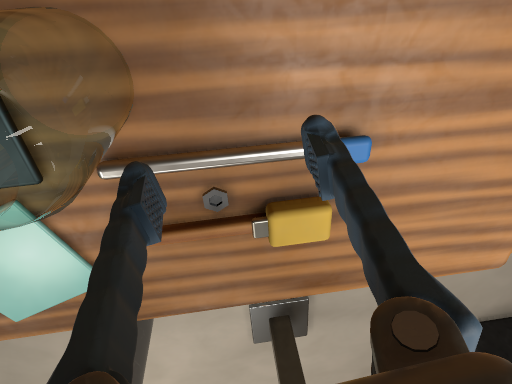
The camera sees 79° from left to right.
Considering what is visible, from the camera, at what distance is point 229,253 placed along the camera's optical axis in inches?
17.17

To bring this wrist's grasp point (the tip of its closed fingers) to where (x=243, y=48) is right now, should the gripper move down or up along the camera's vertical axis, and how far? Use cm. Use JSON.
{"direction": "up", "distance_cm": 12.1}

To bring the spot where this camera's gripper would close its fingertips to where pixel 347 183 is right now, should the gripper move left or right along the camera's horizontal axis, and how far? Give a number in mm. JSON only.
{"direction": "right", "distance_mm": 50}

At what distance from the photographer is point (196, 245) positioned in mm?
421

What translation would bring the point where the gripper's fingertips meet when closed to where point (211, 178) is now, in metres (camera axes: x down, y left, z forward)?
(-0.001, 0.039, 0.191)

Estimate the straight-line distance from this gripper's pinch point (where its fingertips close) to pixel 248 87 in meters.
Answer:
0.17

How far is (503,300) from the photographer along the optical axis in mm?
2138

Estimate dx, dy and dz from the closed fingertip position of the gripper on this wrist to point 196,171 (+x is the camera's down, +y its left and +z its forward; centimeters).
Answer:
(-0.9, 5.5, 18.4)

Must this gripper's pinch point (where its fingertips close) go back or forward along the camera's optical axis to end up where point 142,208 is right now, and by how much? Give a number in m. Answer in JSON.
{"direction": "back", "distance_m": 0.035}

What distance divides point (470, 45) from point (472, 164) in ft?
0.51

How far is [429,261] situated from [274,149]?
1.131ft

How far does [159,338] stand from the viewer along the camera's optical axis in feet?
6.23

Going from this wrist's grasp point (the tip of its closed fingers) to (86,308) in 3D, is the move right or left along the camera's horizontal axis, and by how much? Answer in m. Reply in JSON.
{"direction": "left", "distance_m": 0.038}

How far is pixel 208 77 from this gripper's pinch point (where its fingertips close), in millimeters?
165

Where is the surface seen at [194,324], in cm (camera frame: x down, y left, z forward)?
(80.0, 37.2, 186.6)

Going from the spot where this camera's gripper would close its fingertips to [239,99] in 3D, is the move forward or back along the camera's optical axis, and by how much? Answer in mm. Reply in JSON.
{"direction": "forward", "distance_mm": 144}

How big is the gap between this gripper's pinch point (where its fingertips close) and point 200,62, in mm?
167

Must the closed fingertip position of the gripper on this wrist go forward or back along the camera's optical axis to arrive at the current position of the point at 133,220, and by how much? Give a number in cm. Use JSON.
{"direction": "back", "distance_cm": 3.7}

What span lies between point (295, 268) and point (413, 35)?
331 mm

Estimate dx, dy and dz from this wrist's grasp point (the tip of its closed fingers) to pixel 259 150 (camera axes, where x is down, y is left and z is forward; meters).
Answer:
(-0.030, -0.018, 0.162)
